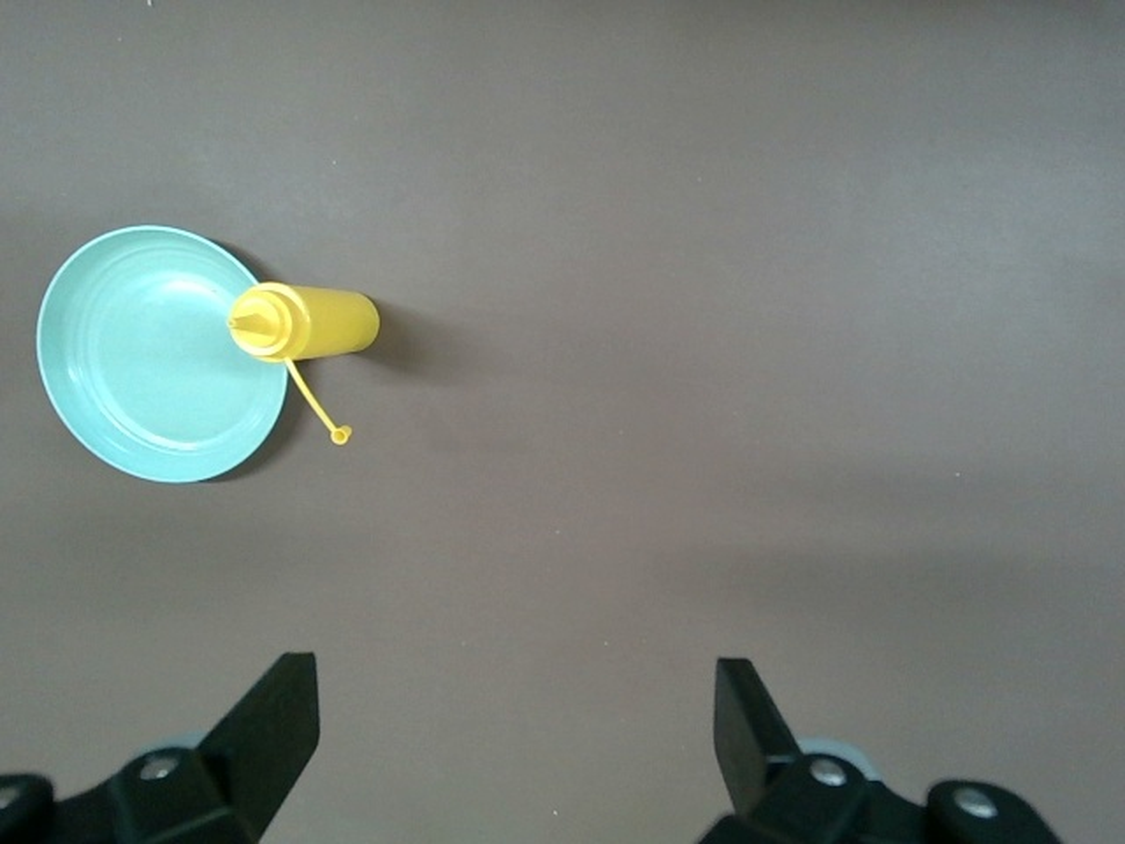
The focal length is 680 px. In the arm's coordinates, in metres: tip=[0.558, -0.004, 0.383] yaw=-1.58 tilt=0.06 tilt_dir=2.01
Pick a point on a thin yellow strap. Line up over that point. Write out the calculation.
Thin yellow strap: pixel (341, 431)
Spot straight below the gripper: (572, 432)
Offset right in the picture ≈ -0.137 m
Offset up in the picture ≈ 0.022 m
Picture right, in the arm's axes = (cos(yaw), sin(yaw)) = (cos(-1.58), sin(-1.58)) = (-0.009, -1.000)
Picture up, in the arm's axes = (-sin(yaw), cos(yaw)) = (1.000, -0.009)
Move = offset right × picture right + offset up × picture up = -0.137 × (-0.009, -1.000) + 0.022 × (1.000, -0.009) = (0.023, 0.137) m
New position = tip + move = (0.558, -0.004) + (0.023, 0.137) = (0.581, 0.133) m
Length of the move = √(0.023² + 0.137²) = 0.139 m
Lined up before moving (within 0.02 m)? 0.139 ≥ 0.02, so no
